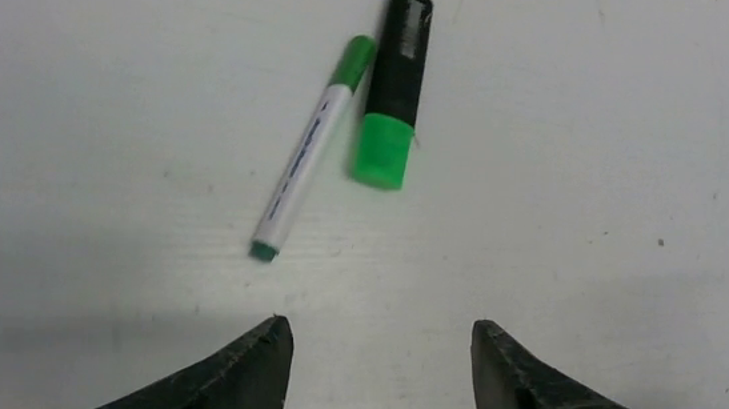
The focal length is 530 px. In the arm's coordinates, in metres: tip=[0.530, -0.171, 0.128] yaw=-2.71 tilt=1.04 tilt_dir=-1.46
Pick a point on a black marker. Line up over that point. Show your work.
Black marker: at (392, 81)
Spot straight below the gripper: (275, 322)
Gap right in the image ≈ 0.051 m
Gap up in the image ≈ 0.121 m
Image right, in the arm's axes = (cos(yaw), sin(yaw)) = (cos(-2.71), sin(-2.71)) = (-0.908, -0.418)
Image up, in the arm's axes = (-sin(yaw), cos(yaw)) = (0.418, -0.908)
Move = gap right × image right + gap up × image up = 0.051 × (-0.908, -0.418) + 0.121 × (0.418, -0.908) = (0.004, -0.131) m
Target = tip + move = (0.530, -0.171) + (0.004, -0.131) = (0.534, -0.302) m
Length of the move = √(0.004² + (-0.131)²) = 0.131 m
Already lined up (within 0.02 m)? 0.131 ≥ 0.02, so no
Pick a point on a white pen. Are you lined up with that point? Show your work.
White pen: at (308, 148)
Spot straight below the gripper: (275, 322)
Gap right in the image ≈ 0.012 m
Gap up in the image ≈ 0.084 m
Image right, in the arm's axes = (cos(yaw), sin(yaw)) = (cos(-2.71), sin(-2.71)) = (-0.908, -0.418)
Image up, in the arm's axes = (-sin(yaw), cos(yaw)) = (0.418, -0.908)
Move = gap right × image right + gap up × image up = 0.012 × (-0.908, -0.418) + 0.084 × (0.418, -0.908) = (0.024, -0.081) m
Target = tip + move = (0.530, -0.171) + (0.024, -0.081) = (0.554, -0.252) m
Length of the move = √(0.024² + (-0.081)²) = 0.084 m
Lined up (within 0.02 m)? 0.084 ≥ 0.02, so no
